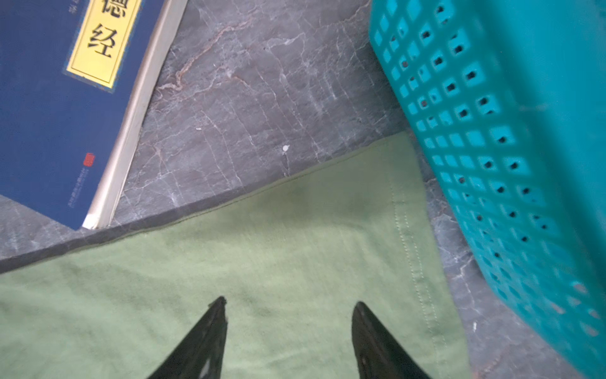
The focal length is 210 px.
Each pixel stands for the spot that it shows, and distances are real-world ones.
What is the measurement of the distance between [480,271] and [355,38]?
17.0cm

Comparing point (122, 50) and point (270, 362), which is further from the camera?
point (270, 362)

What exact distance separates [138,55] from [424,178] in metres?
0.194

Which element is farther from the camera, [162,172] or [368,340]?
[162,172]

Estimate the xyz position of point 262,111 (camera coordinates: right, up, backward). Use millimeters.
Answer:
(-19, 49, -142)

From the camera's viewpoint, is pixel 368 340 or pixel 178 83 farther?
pixel 178 83

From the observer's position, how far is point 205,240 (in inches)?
5.66

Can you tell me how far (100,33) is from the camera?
0.408 ft

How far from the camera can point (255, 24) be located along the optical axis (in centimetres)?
14.0

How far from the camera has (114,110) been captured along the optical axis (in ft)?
0.408

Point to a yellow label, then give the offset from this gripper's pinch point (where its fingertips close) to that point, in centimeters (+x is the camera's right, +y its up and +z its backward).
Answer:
(101, 49), offset (-10.9, 12.7, -3.0)

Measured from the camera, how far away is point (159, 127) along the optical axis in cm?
14.1

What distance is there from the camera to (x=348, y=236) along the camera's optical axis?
0.477ft

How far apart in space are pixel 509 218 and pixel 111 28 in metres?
0.224

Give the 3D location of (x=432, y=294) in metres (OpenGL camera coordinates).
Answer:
(0.099, -0.068, -0.147)

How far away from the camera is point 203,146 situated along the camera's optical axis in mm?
142

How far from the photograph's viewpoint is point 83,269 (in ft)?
0.469

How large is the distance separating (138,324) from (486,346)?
24.2 cm

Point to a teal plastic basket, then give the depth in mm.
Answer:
[508,147], 74 mm
